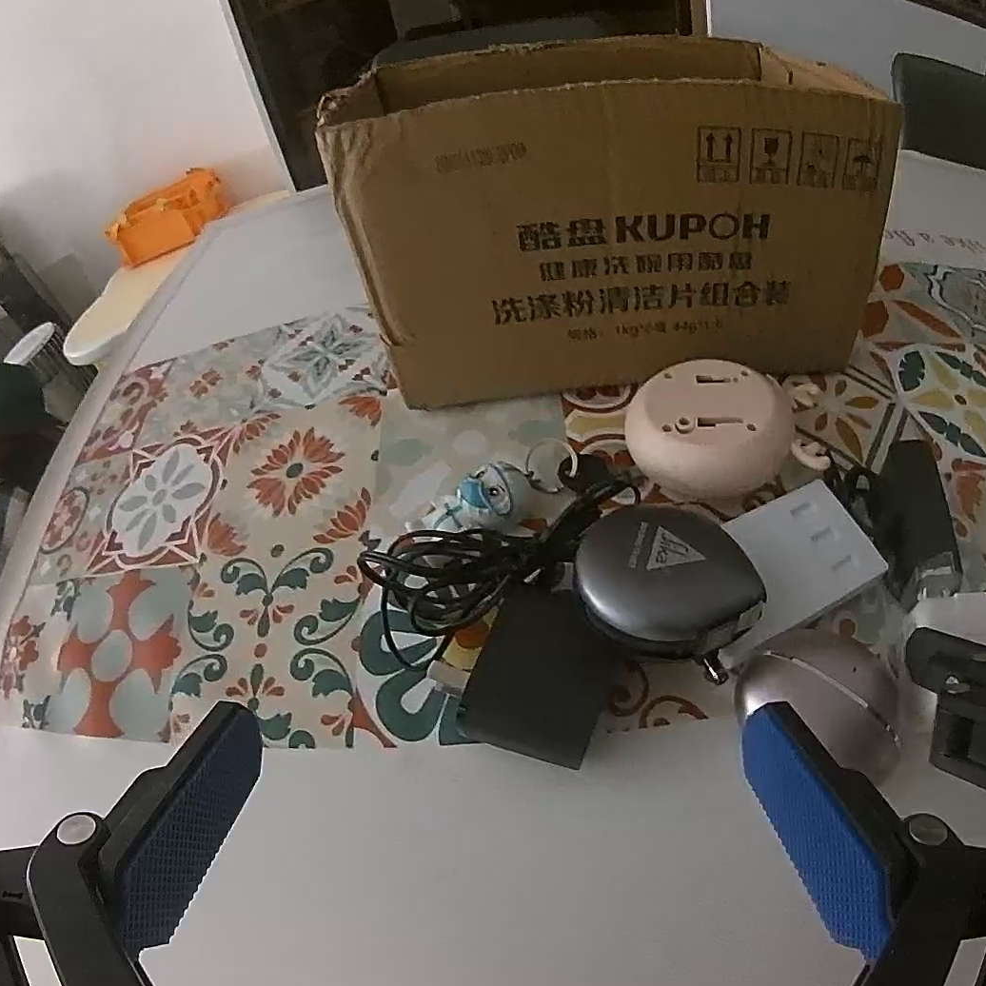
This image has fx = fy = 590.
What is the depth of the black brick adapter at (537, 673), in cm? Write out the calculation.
Physical span ≈ 4.3 cm
Opposite edges: (482, 650), (609, 704)
Span in the image = √((609 − 482)² + (704 − 650)²) = 138 px
Distance from the camera = focal length × physical span / span in the image = 590 × 4.3 / 138 = 18.4 cm
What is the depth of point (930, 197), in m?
0.395
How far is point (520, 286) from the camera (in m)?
0.227
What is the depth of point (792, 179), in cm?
17.6
